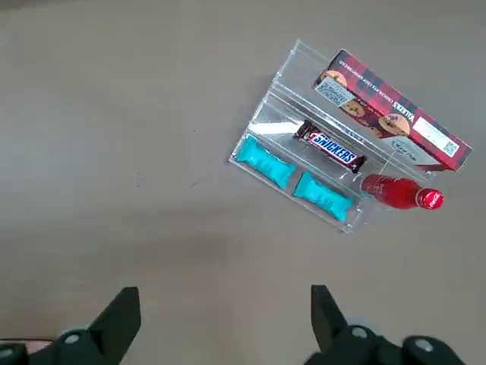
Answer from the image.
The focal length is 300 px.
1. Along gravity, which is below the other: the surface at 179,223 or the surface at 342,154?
surface at 179,223
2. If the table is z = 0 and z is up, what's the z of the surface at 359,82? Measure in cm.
23.6
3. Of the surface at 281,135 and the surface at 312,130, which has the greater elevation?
surface at 312,130
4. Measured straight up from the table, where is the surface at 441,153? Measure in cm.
23.5
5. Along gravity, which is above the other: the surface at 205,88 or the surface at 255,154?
surface at 255,154
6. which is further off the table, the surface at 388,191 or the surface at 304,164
surface at 388,191
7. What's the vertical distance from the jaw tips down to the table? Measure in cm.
49.7
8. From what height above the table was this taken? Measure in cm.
64.7
